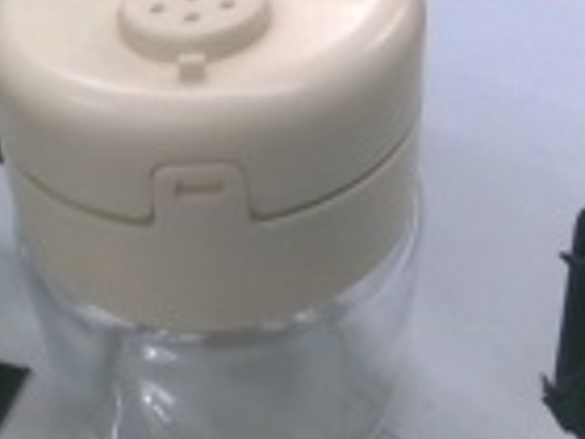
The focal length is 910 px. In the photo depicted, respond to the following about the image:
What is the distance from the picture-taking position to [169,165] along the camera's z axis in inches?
5.34

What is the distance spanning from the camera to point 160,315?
0.16 meters

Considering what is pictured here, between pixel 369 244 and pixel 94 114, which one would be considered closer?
pixel 94 114

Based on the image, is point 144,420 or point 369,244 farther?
point 144,420

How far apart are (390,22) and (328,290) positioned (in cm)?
4.7

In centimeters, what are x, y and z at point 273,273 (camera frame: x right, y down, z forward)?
(-0.4, 0.9, 15.2)

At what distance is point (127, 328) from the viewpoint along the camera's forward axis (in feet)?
0.54

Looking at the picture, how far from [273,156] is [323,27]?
2.3cm

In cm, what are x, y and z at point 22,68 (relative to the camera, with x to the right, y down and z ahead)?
(-4.3, -2.4, 14.0)

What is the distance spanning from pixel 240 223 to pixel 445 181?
0.16 m

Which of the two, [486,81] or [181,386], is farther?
[486,81]

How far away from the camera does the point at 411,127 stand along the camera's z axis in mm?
160

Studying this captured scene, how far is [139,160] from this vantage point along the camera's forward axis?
13.6 centimetres

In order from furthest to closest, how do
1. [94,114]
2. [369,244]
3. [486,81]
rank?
[486,81] → [369,244] → [94,114]

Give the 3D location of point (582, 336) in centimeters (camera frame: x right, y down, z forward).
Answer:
(2.8, 1.2, 9.6)

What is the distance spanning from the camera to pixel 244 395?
0.596 feet

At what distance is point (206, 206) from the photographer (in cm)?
14.0

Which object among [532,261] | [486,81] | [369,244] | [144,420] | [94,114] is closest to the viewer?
[94,114]

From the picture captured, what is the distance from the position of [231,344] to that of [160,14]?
0.06 m

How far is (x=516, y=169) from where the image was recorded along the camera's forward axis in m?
0.29

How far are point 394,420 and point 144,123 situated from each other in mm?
122

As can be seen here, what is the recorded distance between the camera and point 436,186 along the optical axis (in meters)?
0.29

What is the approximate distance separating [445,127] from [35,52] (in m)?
0.19
